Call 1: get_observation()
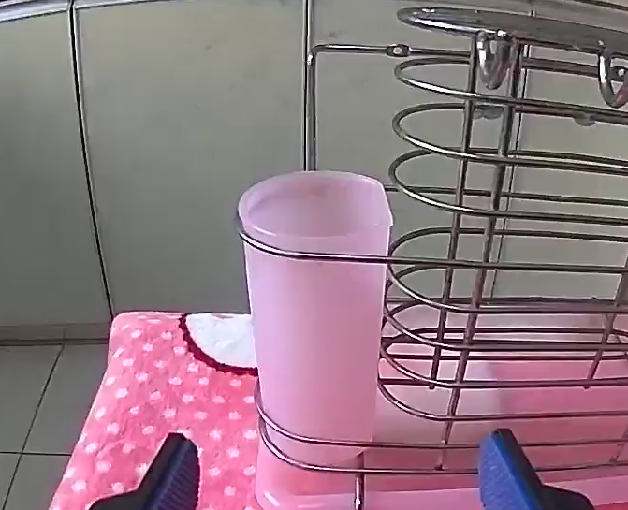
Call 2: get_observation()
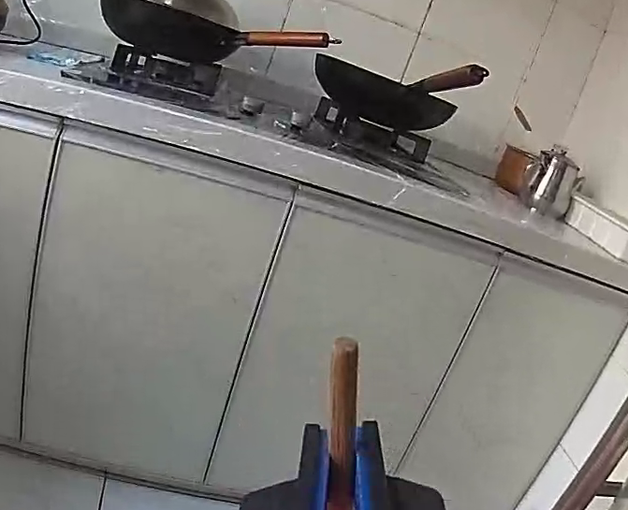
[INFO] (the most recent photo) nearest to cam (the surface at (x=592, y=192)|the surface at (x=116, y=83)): surface at (x=116, y=83)
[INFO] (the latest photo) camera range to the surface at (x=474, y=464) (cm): 123.1
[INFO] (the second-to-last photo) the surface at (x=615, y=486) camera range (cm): 25.1
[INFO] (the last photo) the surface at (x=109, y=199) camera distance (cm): 89.5
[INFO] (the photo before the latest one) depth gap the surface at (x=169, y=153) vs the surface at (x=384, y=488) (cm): 73.8
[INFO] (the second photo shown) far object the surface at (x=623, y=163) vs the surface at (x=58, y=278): surface at (x=623, y=163)
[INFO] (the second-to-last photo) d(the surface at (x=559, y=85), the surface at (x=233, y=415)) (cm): 91.6
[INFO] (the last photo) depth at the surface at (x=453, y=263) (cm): 102.3
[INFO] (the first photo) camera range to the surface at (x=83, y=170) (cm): 99.1
